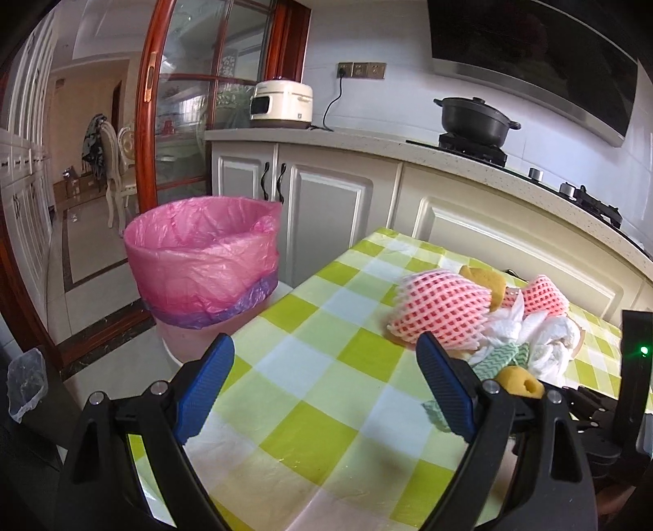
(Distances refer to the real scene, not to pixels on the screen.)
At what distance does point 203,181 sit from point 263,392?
114.5cm

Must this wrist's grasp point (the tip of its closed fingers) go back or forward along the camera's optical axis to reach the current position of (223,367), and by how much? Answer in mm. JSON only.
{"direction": "back", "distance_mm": 32}

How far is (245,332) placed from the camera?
251mm

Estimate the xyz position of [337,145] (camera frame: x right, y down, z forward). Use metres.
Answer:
(0.027, -0.296, 0.554)

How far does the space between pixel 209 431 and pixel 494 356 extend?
264 millimetres

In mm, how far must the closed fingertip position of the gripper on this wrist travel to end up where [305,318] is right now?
154

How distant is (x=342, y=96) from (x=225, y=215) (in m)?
0.992

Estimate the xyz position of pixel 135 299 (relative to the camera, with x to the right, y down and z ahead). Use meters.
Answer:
(-1.026, 0.166, 1.064)

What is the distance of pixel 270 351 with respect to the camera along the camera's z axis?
23.4cm

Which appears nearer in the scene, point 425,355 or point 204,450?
point 425,355

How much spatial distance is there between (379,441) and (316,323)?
0.146m

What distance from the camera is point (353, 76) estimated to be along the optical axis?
95.2cm

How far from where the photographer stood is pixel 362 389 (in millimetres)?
205

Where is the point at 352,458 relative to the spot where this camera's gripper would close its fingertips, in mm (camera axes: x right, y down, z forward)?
(20, 106, 16)

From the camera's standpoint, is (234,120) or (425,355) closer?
(425,355)

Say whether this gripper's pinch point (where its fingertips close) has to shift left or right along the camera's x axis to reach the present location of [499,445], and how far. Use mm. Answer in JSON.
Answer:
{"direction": "right", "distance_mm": 47}

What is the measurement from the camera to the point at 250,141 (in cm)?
71.9

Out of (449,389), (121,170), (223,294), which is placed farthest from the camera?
(121,170)

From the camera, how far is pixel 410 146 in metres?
0.462

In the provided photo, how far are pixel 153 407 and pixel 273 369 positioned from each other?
0.166 m

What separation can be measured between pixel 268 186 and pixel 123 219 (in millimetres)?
1834

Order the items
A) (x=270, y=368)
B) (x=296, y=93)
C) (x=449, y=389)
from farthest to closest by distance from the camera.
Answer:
(x=296, y=93) > (x=270, y=368) > (x=449, y=389)

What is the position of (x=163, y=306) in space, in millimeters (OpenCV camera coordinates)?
(-202, 47, 263)

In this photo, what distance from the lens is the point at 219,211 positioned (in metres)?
0.426

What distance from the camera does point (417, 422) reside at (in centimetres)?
17.4

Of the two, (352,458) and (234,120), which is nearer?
(352,458)

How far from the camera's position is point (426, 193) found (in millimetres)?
511
